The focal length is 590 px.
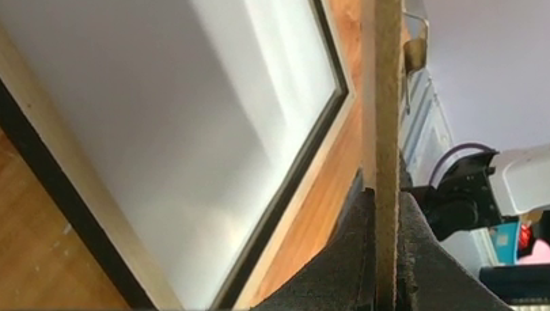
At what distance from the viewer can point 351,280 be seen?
0.291 feet

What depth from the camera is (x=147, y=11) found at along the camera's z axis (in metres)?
0.416

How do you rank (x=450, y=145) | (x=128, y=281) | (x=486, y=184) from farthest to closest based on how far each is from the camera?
(x=450, y=145) > (x=486, y=184) > (x=128, y=281)

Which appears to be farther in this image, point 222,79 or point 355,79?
point 355,79

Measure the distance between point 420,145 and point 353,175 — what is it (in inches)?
8.61

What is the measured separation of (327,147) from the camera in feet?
1.889

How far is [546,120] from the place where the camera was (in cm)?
86.8

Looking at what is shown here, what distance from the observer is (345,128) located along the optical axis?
0.642 m

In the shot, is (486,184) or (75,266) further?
(486,184)

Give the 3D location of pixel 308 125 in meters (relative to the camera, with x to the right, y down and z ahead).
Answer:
(0.034, -0.029, 0.575)

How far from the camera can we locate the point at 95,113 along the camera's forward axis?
373 millimetres

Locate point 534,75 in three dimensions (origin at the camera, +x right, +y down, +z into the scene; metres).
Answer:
(0.389, -0.121, 0.829)

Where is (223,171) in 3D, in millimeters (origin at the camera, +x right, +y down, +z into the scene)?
(-37, 12, 463)

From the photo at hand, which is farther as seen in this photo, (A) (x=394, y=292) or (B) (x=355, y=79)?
(B) (x=355, y=79)

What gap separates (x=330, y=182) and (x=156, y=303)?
25.7 cm

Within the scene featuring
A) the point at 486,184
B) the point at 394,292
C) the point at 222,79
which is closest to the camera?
the point at 394,292

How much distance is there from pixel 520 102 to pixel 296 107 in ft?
1.560

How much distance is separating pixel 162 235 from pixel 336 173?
246 millimetres

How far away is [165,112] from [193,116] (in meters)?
0.028

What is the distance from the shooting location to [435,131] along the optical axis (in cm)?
88.5

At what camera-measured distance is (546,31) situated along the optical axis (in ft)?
2.554

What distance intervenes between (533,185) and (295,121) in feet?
0.804

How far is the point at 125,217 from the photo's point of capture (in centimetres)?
38.1
